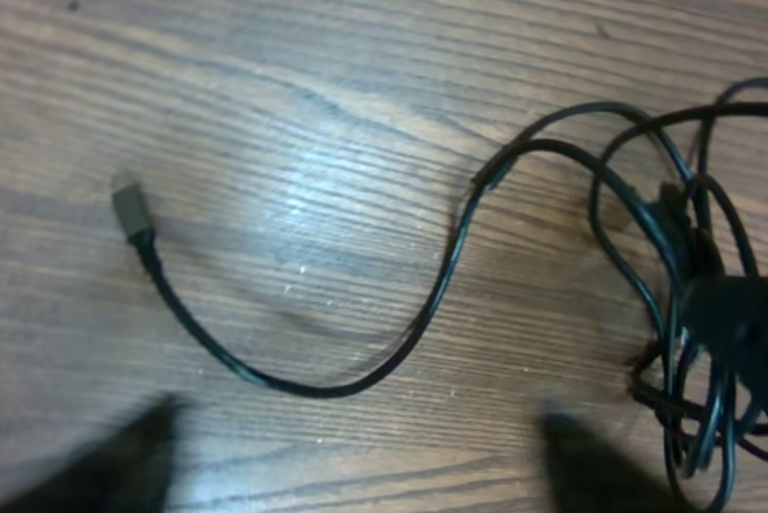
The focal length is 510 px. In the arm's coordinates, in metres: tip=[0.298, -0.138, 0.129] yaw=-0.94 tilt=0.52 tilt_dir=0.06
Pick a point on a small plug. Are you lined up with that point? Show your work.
Small plug: pixel (126, 199)
Going straight down, the gripper lands at: (273, 308)
Offset right in the picture ≈ -0.060 m
Offset up in the picture ≈ 0.047 m
Picture right, in the arm's axes = (cos(yaw), sin(yaw)) = (cos(-0.94), sin(-0.94)) = (0.590, -0.808)
Picture up, in the arm's axes = (-sin(yaw), cos(yaw)) = (0.808, 0.590)
Move = offset right × picture right + offset up × picture up = -0.060 × (0.590, -0.808) + 0.047 × (0.808, 0.590) = (0.003, 0.076) m
Goal = tip + move = (0.298, -0.138) + (0.003, 0.076) = (0.301, -0.062) m
Length of the move = √(0.003² + 0.076²) = 0.076 m
Lined up (within 0.02 m)? 0.076 ≥ 0.02, so no
